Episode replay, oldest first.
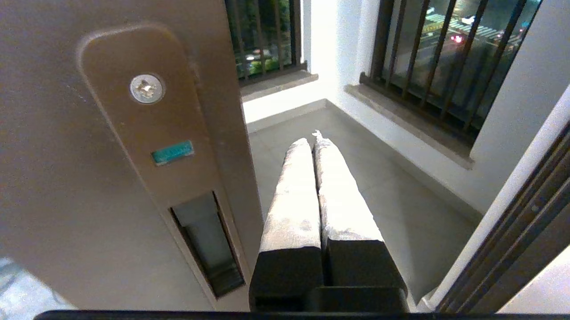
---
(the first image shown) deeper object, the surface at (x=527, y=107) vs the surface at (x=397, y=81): the surface at (x=397, y=81)
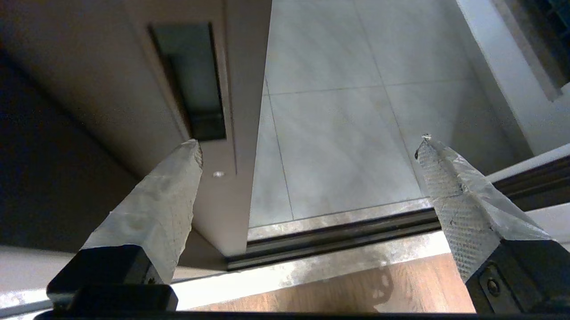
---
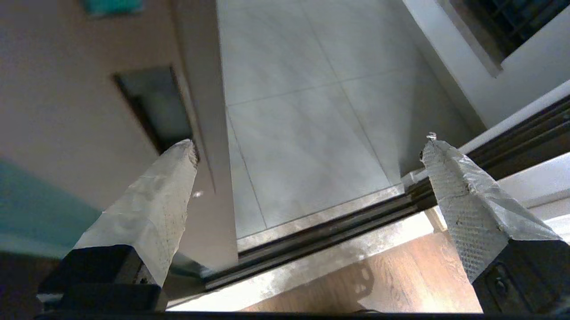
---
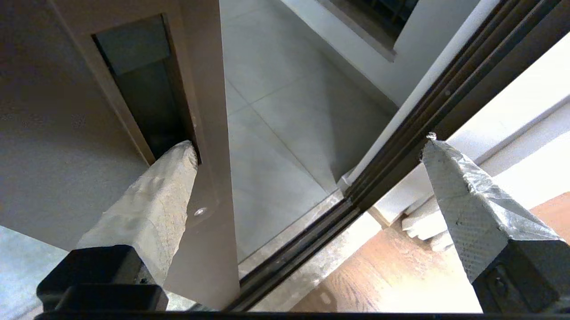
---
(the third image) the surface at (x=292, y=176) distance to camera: 4.3 ft
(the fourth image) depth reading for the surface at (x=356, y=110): 5.1 ft
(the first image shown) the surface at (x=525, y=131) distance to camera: 3.5 ft
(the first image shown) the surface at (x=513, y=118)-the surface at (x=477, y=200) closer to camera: the surface at (x=513, y=118)
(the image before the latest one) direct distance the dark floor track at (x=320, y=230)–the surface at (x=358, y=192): 0.9 ft
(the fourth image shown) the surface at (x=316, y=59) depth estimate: 5.6 ft
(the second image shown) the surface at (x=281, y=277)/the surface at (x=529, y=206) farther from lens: the surface at (x=281, y=277)
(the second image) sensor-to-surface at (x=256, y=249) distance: 3.8 ft
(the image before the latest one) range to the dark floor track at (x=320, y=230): 3.9 ft
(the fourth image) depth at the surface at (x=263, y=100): 5.0 ft
